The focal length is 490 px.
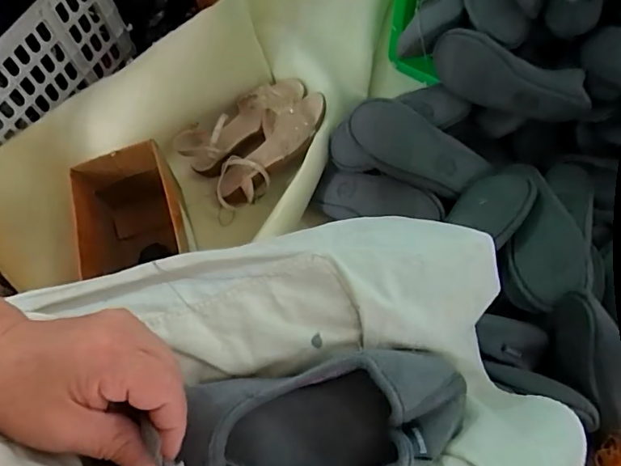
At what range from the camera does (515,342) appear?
2.184 feet

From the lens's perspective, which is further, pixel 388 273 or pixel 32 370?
pixel 388 273

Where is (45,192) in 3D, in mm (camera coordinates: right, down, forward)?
(-428, -66, 789)

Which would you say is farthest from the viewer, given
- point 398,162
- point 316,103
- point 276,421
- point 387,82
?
point 387,82

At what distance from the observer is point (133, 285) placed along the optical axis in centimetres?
36.3

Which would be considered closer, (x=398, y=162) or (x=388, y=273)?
(x=388, y=273)

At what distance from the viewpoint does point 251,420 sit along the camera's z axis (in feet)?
1.033

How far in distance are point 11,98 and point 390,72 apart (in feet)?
2.233

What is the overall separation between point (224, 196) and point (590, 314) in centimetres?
57.6

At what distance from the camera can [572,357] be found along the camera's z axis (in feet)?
2.182

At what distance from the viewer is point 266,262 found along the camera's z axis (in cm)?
34.8

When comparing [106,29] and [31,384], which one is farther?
[106,29]

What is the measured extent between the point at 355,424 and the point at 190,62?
680mm

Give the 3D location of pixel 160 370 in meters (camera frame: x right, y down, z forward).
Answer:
(-0.079, 0.072, 0.256)

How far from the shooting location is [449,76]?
74.6 cm

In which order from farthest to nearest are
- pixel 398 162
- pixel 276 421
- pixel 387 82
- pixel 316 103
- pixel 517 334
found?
pixel 387 82 → pixel 316 103 → pixel 398 162 → pixel 517 334 → pixel 276 421

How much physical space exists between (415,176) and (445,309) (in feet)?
1.447

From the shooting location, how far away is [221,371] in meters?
0.327

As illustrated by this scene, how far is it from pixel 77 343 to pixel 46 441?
5.2 centimetres

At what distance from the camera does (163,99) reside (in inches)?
33.29

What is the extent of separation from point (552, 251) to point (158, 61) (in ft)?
2.177

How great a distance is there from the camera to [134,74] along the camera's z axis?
803 millimetres

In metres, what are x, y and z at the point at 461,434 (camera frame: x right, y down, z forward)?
(0.103, 0.137, 0.332)
